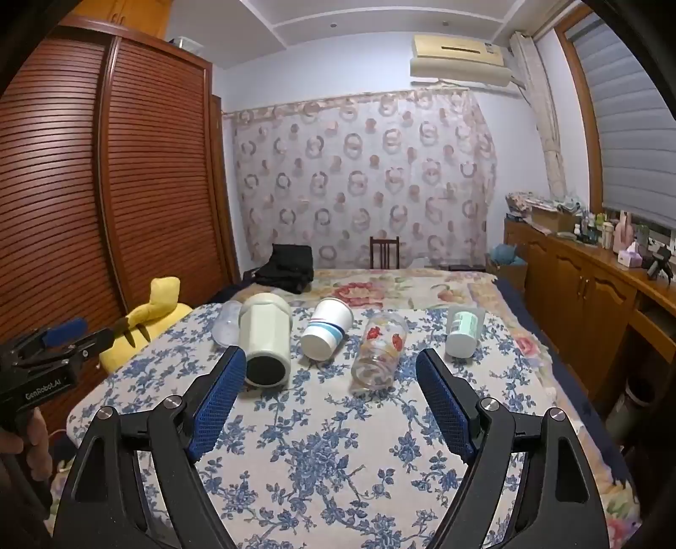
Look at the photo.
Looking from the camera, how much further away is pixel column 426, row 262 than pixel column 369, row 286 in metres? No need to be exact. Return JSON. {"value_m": 0.8}
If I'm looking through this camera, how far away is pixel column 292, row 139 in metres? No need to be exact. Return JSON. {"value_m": 2.0}
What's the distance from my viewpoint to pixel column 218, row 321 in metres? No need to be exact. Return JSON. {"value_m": 0.4}
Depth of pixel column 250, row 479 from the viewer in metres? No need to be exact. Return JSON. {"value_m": 0.2}
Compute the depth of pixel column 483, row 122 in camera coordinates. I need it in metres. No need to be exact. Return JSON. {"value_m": 1.6}
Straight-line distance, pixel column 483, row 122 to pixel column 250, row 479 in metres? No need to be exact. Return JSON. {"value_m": 2.5}
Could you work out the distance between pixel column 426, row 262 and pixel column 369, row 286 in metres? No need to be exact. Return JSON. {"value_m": 1.0}
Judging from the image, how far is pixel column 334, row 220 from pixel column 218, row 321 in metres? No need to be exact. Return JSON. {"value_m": 1.9}
